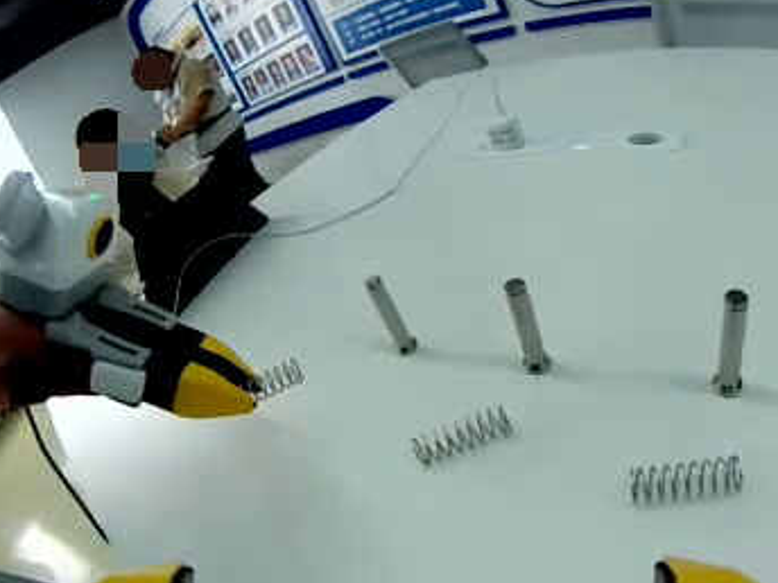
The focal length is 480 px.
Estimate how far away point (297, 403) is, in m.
0.328
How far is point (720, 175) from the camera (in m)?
0.351
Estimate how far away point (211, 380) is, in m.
0.246
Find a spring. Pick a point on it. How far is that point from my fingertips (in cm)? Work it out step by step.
Where the fingertips would meet: at (439, 565), depth ≈ 12.5 cm
Spring: at (489, 425), depth ≈ 24.9 cm
Forward = object depth - fingertip depth = 24.9 - 12.5 = 12.4 cm
Right of the fingertips ≈ 3.0 cm
Down from the fingertips ≈ -2.0 cm
Total distance = √(forward² + right² + down²) = √(12.4² + 3.0² + (-2.0)²) = 12.9 cm
